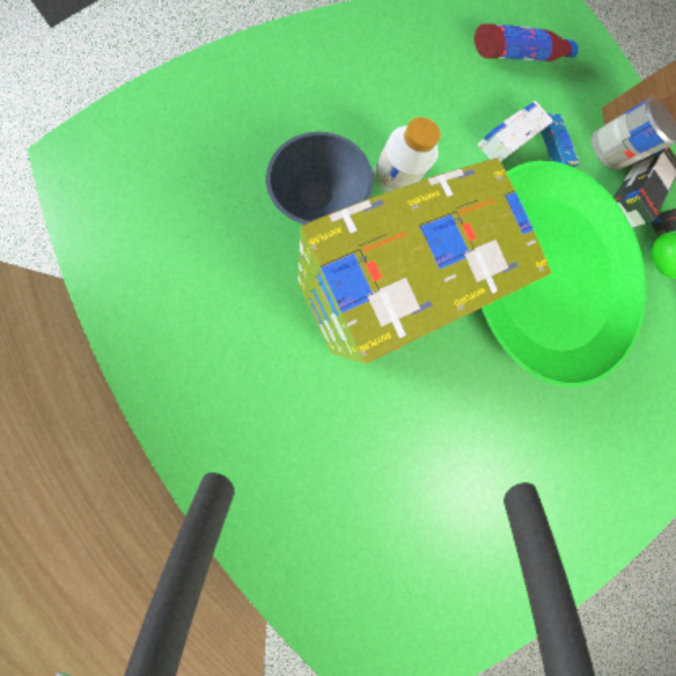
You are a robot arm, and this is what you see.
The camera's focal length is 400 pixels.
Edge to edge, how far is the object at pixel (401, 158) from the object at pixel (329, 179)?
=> 1.4 centimeters
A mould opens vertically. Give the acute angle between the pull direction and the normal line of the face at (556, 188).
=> 32 deg
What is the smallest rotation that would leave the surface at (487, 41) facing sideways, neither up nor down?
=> 1 deg
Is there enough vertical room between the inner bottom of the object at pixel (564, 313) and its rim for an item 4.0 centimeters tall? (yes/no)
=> no
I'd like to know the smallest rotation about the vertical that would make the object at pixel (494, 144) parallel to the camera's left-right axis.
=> 42 deg
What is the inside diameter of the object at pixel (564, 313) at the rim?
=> 26.4 centimeters
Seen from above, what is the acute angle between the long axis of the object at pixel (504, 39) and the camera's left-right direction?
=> 18 deg
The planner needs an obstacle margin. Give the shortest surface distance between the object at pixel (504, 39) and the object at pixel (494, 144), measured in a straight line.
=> 8.4 centimeters
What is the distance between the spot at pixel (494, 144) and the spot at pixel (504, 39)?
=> 16.6 centimeters
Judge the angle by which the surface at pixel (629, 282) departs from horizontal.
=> 35 deg
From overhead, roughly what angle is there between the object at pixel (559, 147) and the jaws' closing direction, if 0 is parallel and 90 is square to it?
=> 75 deg
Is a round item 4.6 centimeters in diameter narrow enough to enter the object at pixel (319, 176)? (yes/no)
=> yes
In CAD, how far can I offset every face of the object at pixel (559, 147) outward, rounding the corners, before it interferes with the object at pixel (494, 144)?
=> 0.8 centimeters
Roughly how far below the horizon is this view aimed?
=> 84 deg
